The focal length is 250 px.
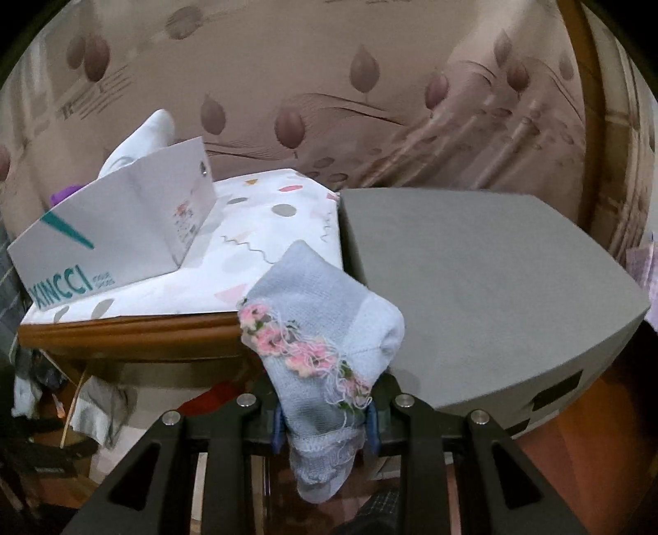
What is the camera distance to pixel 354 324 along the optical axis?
0.096m

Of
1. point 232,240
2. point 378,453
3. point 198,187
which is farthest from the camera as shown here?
point 198,187

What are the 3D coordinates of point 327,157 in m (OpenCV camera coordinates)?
(0.005, -0.252, 0.458)

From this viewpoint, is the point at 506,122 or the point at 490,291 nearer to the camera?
the point at 490,291

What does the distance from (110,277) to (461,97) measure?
584mm

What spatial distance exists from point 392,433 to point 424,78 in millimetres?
506

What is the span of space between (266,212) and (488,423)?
0.978ft

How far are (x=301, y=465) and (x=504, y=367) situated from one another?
0.154 m

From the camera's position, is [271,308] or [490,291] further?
[490,291]

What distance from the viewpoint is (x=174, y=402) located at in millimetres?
333

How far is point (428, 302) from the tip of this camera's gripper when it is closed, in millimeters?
116

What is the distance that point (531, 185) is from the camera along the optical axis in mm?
418

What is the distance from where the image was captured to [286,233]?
26.1 cm

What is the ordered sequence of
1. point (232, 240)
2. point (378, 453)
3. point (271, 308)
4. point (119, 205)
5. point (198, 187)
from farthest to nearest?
point (198, 187) > point (232, 240) > point (119, 205) > point (271, 308) > point (378, 453)

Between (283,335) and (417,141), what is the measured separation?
16.78 inches

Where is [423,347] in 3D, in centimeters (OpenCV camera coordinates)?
(7.1, 4.6, 16.8)

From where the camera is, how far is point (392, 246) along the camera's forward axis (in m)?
0.276

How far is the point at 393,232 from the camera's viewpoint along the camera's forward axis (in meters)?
0.302

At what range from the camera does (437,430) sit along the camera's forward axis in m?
0.063

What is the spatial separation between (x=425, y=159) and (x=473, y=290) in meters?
0.315

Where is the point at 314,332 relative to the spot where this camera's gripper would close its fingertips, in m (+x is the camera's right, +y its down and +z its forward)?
(-0.005, -0.019, -0.038)

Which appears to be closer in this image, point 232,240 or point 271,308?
point 271,308

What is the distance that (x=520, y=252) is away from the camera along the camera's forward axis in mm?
250

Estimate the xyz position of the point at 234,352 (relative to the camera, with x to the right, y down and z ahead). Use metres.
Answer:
(-0.066, 0.050, 0.173)

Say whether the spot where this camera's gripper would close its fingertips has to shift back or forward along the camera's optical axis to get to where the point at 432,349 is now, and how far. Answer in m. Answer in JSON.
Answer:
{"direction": "forward", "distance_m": 0.037}

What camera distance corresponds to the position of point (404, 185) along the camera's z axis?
0.449 metres

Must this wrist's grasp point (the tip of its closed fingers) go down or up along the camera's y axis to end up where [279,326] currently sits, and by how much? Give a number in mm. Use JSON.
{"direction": "up", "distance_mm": 21}
